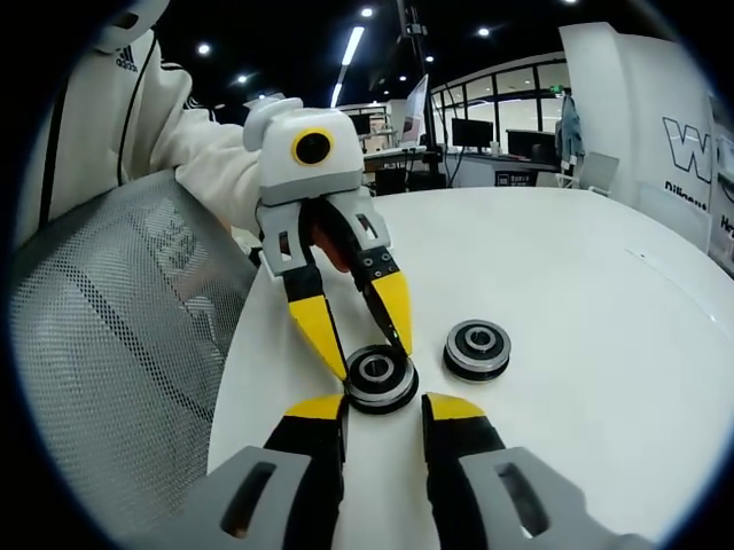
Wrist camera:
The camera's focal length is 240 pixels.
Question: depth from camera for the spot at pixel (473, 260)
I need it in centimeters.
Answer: around 25.9 centimeters

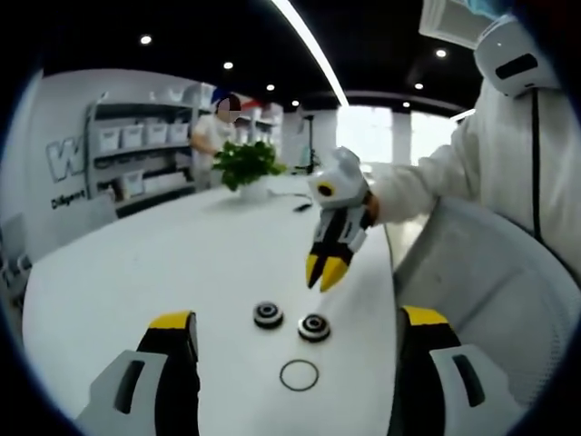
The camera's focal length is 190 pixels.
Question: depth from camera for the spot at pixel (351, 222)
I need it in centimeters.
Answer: around 26.0 centimeters

